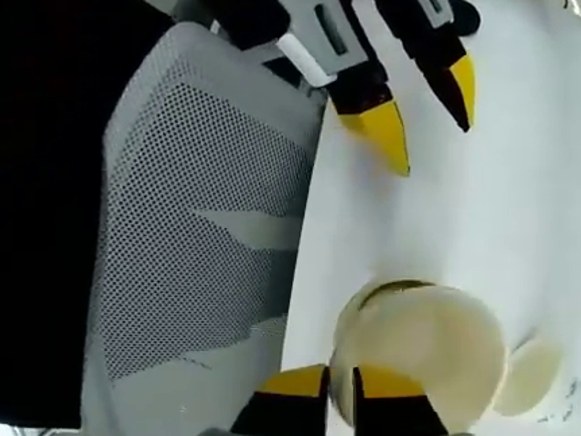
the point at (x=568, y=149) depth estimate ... 171 millimeters
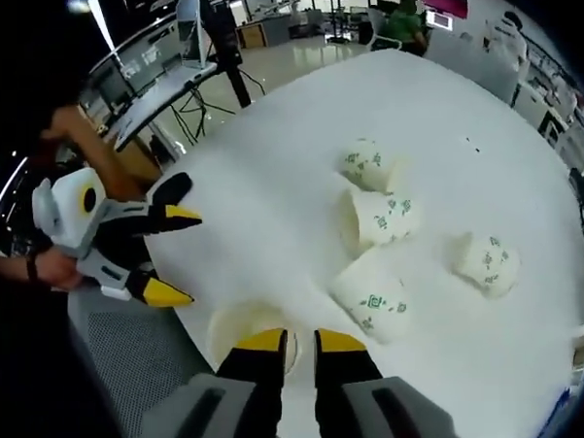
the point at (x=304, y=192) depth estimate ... 298 millimeters
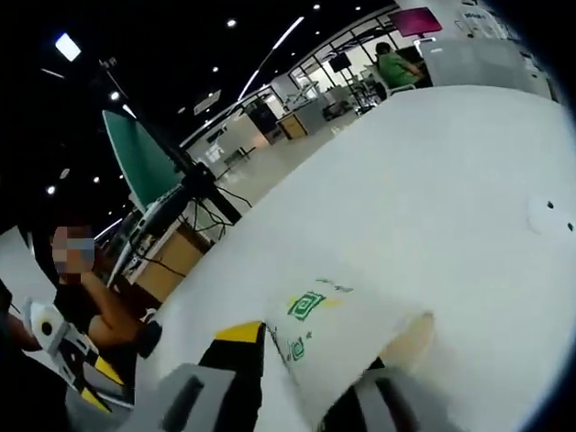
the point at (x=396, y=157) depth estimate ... 257 millimeters
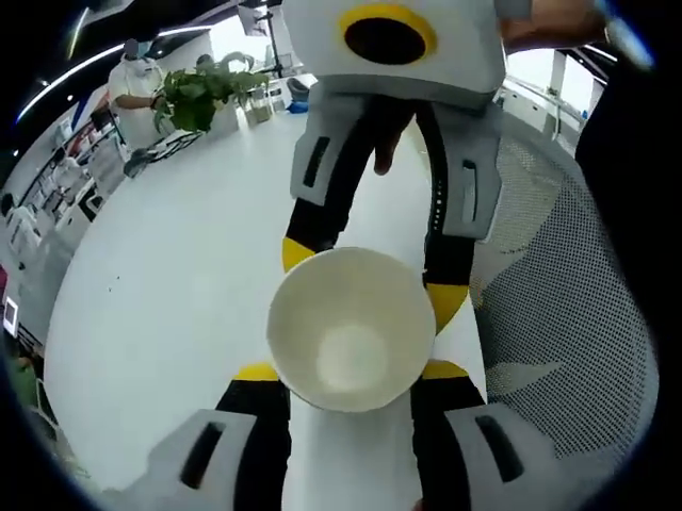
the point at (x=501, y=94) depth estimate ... 1758 millimeters
